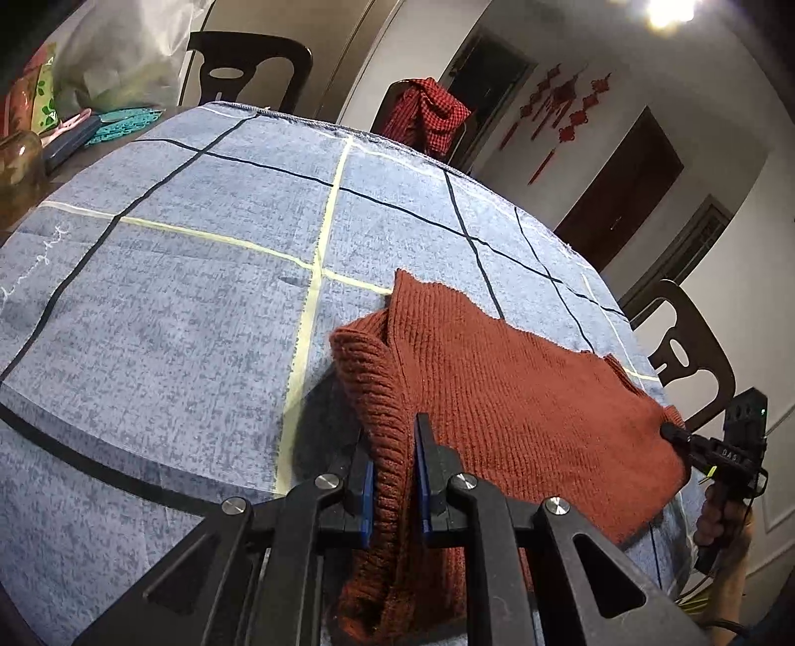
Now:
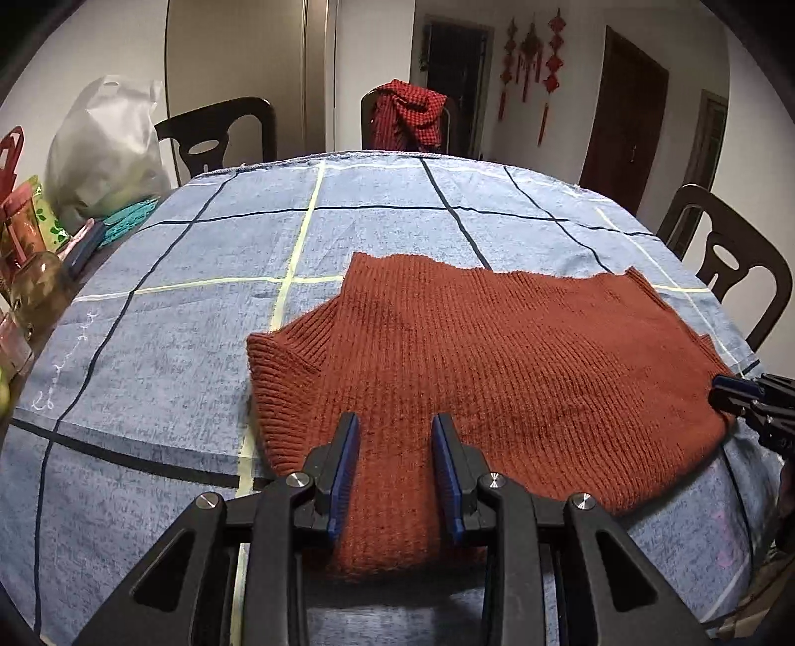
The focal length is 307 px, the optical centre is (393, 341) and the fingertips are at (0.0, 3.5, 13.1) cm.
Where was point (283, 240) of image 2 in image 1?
[308, 215]
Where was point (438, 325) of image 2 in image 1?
[476, 376]
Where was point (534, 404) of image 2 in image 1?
[549, 467]
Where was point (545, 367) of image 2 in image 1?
[555, 437]
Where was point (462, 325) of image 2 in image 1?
[493, 380]
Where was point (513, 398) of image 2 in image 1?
[536, 460]
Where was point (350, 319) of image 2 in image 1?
[404, 345]
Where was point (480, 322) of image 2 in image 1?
[506, 381]
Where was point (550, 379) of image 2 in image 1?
[558, 448]
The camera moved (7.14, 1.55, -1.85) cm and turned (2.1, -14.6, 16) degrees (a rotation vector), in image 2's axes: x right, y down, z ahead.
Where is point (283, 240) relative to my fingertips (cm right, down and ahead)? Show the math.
Same point in image 1: (308, 215)
Lens distortion: small
Corrected for the turn = (308, 215) rotated by (-2.1, 14.6, -16) degrees = (360, 250)
Disparity in x = 360 - 283 = 77 px
Pixels from centre = 360 - 393 = -33 px
Depth = (focal length * move right - pixels from centre * move ahead) / disparity = (307 * 7.14 - (-33) * (-1.85)) / 77 = (2191.98 - 61.05) / 77 = 2130.93 / 77 = 27.7 cm
Right of the camera: about -10.9 cm
Down from the camera: about -10.0 cm
From the fingertips = (right, down, depth) - fingertips = (-10.9, -10.0, 27.7) - (0.0, 3.5, 13.1) = (-10.9, -13.5, 14.6) cm
Between the fingers? no
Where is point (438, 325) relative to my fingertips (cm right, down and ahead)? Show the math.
Same point in image 1: (476, 376)
Lens distortion: small
Corrected for the turn = (476, 376) rotated by (-2.1, 14.6, -16) degrees = (577, 353)
Disparity in x = 577 - 438 = 139 px
Pixels from centre = 577 - 393 = 184 px
Depth = (focal length * move right - pixels from centre * move ahead) / disparity = (307 * 7.14 - 184 * (-1.85)) / 139 = (2191.98 - (-340.4)) / 139 = 2532.38 / 139 = 18.2 cm
Right of the camera = (x - centre x) * depth / focal length = (438 - 393) * 18.2 / 307 = 2.7 cm
Down from the camera = (y - centre y) * depth / focal length = (325 - 341) * 18.2 / 307 = -0.9 cm
From the fingertips = (right, down, depth) - fingertips = (2.7, -0.9, 18.2) - (0.0, 3.5, 13.1) = (2.7, -4.4, 5.1) cm
Between the fingers? no
